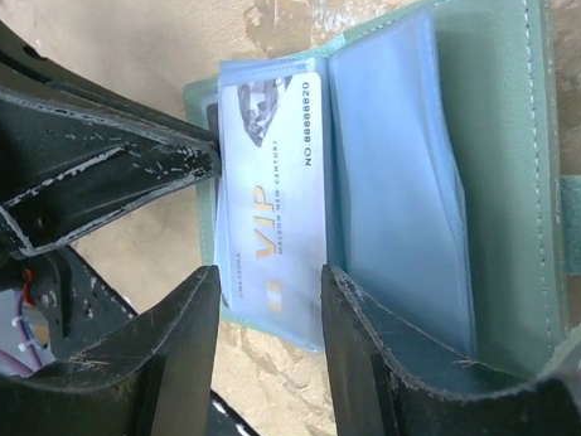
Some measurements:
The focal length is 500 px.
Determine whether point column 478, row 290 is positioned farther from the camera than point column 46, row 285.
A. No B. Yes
A. No
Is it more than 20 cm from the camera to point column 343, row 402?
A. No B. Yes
A. No
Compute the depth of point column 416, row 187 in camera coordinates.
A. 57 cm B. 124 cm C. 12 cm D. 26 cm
C. 12 cm
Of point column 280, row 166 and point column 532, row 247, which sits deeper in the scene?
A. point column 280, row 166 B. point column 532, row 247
A. point column 280, row 166
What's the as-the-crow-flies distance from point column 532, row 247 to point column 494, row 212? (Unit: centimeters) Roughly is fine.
1 cm.
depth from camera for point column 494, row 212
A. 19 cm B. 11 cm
B. 11 cm
